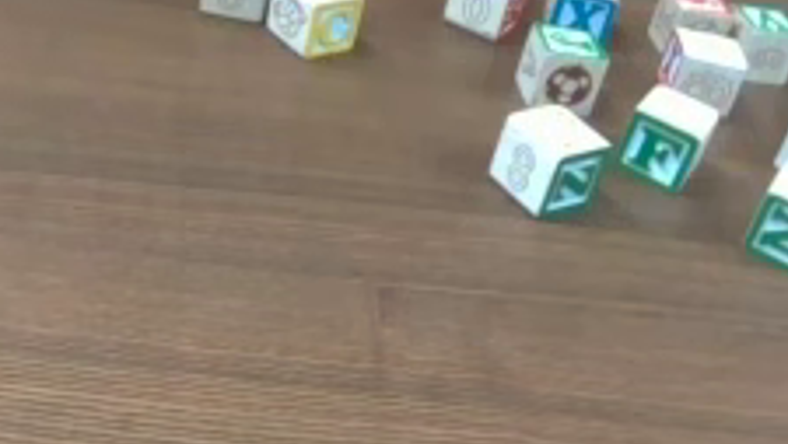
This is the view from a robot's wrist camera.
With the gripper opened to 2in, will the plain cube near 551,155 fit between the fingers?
yes
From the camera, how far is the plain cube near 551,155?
43.7cm
